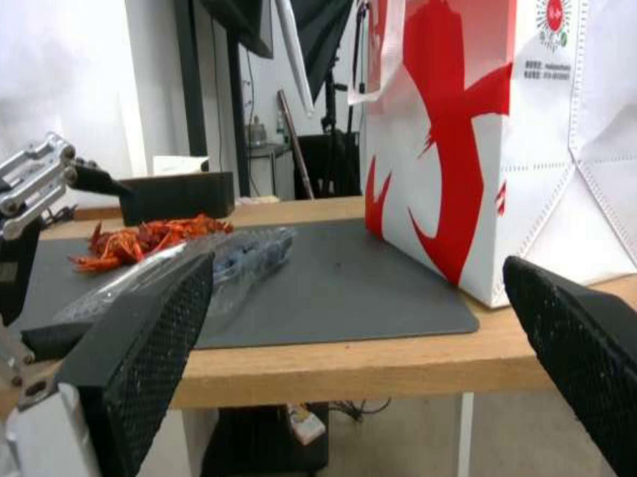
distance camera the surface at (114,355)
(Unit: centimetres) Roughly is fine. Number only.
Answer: 7
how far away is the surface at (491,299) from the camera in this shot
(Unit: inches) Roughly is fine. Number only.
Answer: 12
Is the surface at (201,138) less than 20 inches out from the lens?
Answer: no
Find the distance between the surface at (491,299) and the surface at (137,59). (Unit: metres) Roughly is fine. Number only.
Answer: 0.92
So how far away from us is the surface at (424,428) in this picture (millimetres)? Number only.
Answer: 1356
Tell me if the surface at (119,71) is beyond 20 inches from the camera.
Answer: yes
